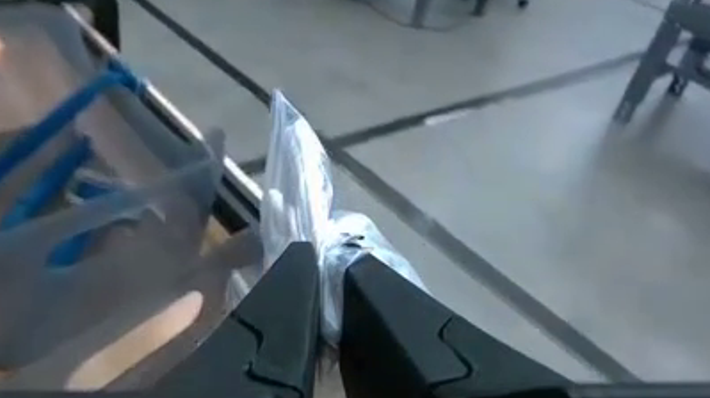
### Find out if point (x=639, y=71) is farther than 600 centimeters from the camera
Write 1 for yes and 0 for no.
0

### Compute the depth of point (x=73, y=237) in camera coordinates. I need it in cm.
Roughly 20.9 centimeters.

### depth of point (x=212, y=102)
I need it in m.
Approximately 2.099 meters.

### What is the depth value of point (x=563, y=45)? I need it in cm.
Somewhere near 342.1 centimeters.

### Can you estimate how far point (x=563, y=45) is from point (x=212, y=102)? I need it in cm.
Roughly 221.4 centimeters in a straight line.

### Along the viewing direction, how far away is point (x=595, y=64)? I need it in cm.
It's 325.5 centimeters away.

